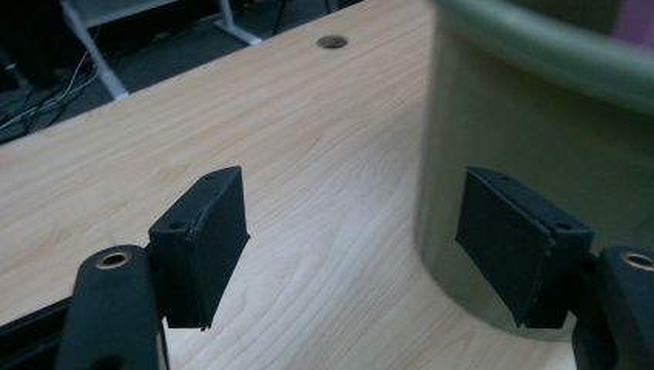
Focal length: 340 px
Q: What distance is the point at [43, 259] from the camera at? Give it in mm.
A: 278 mm
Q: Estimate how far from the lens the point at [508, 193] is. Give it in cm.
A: 8.5 cm
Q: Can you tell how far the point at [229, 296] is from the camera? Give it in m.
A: 0.252 m
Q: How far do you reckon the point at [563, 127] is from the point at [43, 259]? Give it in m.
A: 0.370 m
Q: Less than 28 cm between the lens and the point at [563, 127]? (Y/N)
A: Y
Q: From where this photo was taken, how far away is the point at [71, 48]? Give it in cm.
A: 172.2 cm
